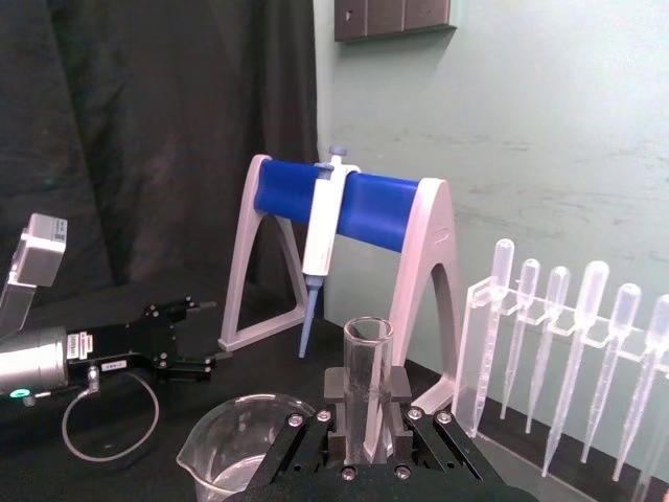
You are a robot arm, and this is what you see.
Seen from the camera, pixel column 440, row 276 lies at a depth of 418 mm.
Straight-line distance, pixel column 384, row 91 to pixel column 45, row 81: 589 mm.
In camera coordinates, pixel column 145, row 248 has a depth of 814 mm.
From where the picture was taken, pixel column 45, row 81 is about 634 mm away.
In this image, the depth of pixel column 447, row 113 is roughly 752 mm.
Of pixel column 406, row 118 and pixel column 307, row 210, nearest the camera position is pixel column 307, row 210.
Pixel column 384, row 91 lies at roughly 835 mm from the camera.
